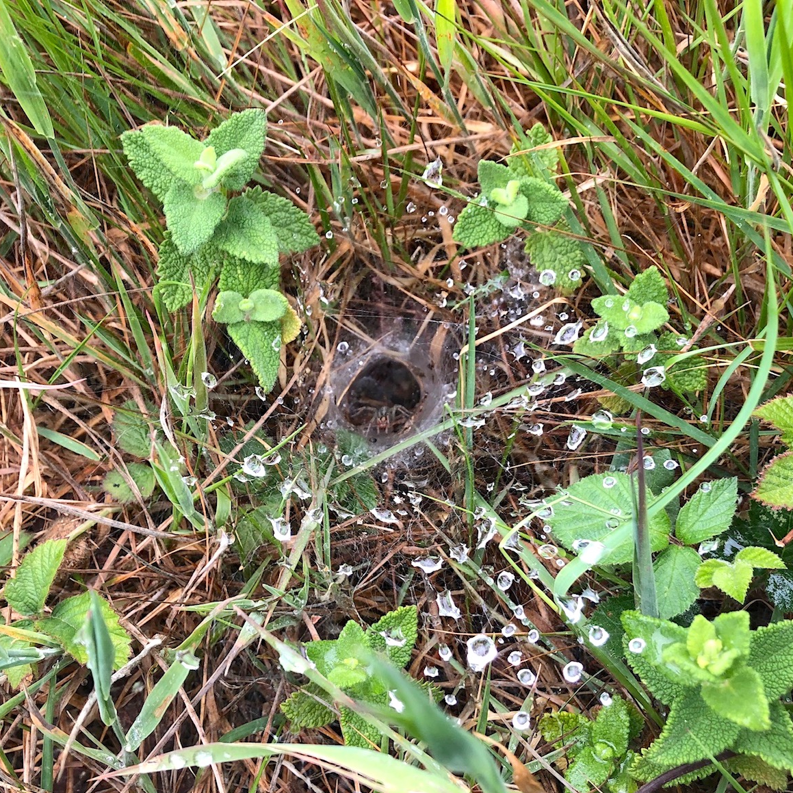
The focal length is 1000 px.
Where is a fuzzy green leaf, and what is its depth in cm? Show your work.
Position in the image: (602, 515)
Opposite edges: (548, 501), (668, 531)
Apparent size = √((668 − 548)² + (531 − 501)²) = 124 px
Real size ≈ 3.5 cm
Distance = focal length × real size ÷ apparent size = 1000 × 3.5 ÷ 124 = 28.2 cm
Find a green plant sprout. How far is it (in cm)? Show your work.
Position in the image: (223, 230)
Opposite edges: (174, 126), (274, 383)
Apparent size = √((274 − 174)² + (383 − 126)²) = 276 px
Real size ≈ 8.4 cm
Distance = focal length × real size ÷ apparent size = 1000 × 8.4 ÷ 276 = 30.4 cm
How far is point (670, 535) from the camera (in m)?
0.286
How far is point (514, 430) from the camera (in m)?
0.313
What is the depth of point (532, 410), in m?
0.316
